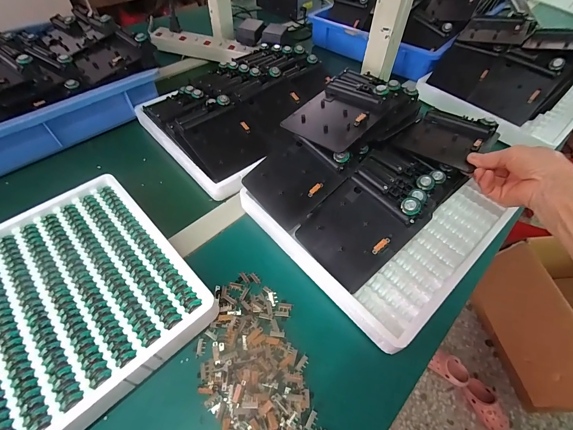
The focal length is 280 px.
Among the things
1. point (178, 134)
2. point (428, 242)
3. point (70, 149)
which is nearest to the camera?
point (428, 242)

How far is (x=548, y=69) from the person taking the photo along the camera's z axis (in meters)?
0.503

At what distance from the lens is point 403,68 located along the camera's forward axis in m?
0.668

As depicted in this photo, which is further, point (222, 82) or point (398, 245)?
point (222, 82)

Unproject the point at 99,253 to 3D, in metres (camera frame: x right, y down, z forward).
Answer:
(-0.231, 0.048, 0.345)

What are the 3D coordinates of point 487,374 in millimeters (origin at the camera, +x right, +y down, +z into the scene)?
(727, 575, 984)

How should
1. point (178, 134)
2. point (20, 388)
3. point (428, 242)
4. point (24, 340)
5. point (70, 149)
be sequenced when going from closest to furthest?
point (20, 388)
point (24, 340)
point (428, 242)
point (178, 134)
point (70, 149)

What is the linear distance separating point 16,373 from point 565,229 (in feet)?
1.744

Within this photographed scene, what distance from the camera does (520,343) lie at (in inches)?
33.44

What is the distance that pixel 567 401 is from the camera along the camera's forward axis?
28.54 inches

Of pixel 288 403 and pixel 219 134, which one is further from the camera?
pixel 219 134

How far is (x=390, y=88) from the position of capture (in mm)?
398

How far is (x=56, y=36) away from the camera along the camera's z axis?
0.609 meters

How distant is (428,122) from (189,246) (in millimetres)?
416

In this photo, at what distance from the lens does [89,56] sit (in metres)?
0.529

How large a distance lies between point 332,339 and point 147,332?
0.199 m

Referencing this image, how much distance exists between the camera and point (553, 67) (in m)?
0.498

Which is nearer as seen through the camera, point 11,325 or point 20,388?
point 20,388

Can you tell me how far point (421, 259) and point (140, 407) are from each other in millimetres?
364

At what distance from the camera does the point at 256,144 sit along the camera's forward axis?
18.43 inches

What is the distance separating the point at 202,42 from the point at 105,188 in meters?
0.491

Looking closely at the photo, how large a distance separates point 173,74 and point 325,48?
1.359 ft

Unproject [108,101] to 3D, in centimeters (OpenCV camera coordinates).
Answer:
(-31.5, -20.2, 50.1)
